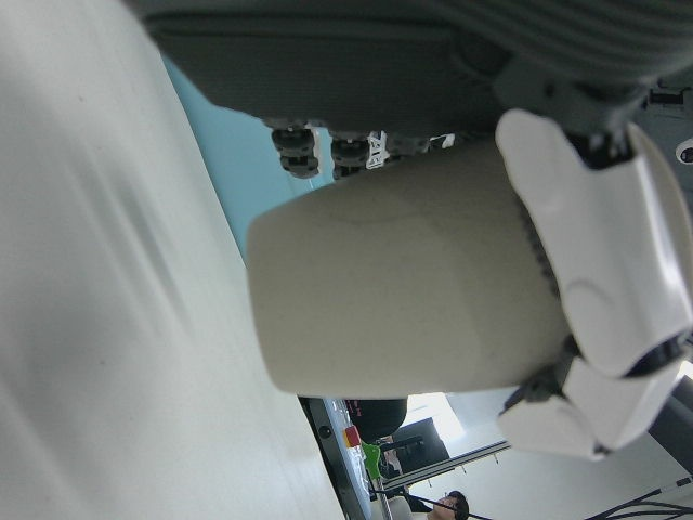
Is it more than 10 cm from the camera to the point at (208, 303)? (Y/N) Y
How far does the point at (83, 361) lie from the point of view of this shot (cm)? About 16.8 cm
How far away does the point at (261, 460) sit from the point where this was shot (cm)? About 33.5 cm
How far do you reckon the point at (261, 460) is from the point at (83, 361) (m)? About 0.198 m
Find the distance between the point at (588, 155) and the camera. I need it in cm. About 7.3 cm
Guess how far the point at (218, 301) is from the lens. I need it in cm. About 35.3 cm
